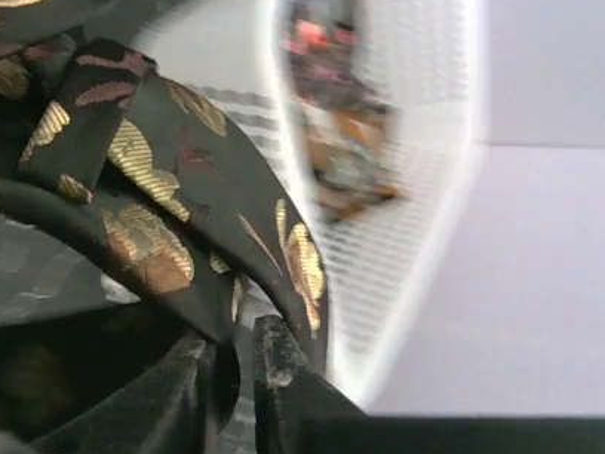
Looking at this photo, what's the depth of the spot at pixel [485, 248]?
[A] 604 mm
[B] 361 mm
A
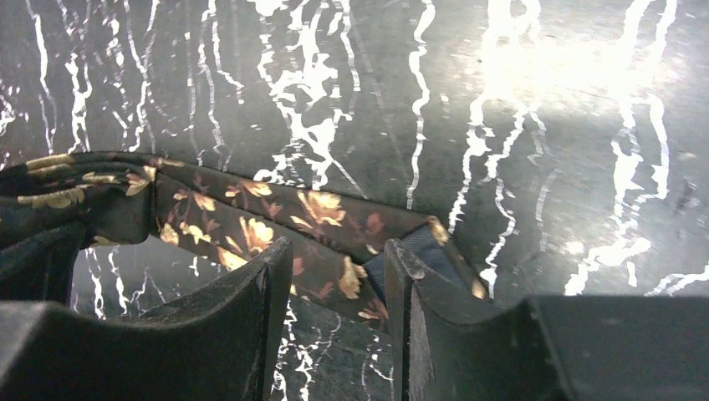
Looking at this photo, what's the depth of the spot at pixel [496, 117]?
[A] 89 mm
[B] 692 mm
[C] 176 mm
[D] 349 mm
C
